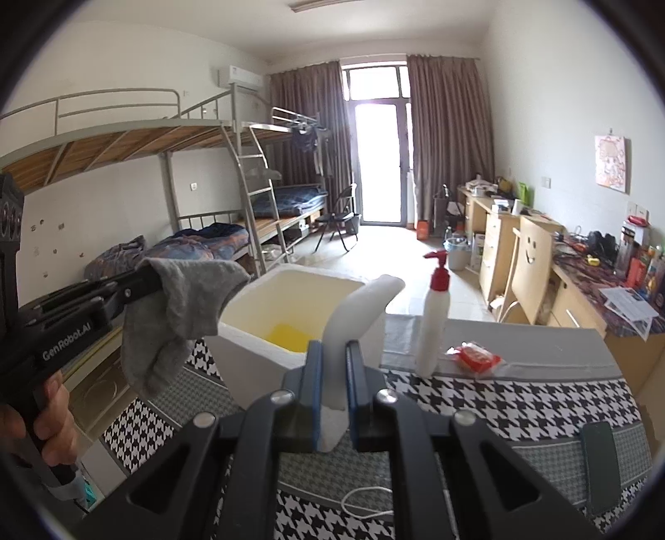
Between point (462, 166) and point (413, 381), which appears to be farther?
point (462, 166)

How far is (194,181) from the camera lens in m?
2.440

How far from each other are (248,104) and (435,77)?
277.4cm

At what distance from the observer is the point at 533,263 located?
2.891 ft

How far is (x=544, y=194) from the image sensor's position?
152.1cm

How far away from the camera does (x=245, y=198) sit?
173.9cm

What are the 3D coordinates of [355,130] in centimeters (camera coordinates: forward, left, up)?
(335.8, -33.4, 231.5)

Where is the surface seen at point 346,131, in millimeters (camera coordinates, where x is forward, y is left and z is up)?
(3281, -202, 2233)

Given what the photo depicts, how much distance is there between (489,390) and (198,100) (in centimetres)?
353.5

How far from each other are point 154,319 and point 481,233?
272.7 cm

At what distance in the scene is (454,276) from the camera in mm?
2313

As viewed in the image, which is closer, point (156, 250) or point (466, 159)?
point (156, 250)

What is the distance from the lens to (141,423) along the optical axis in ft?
0.936

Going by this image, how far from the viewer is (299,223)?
3.213 meters

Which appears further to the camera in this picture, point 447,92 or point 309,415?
point 447,92

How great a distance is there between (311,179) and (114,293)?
3992 millimetres

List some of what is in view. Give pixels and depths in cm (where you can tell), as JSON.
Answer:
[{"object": "white pump bottle", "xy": [434, 320], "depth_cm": 32.8}, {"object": "box", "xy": [249, 353], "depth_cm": 22.6}, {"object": "dark phone", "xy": [600, 465]}, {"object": "red packet", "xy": [476, 357], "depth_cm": 36.4}, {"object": "houndstooth-covered table", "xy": [519, 398], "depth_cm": 29.1}, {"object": "white foam strip", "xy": [357, 307], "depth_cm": 13.9}]

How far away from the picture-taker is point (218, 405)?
34.4 cm
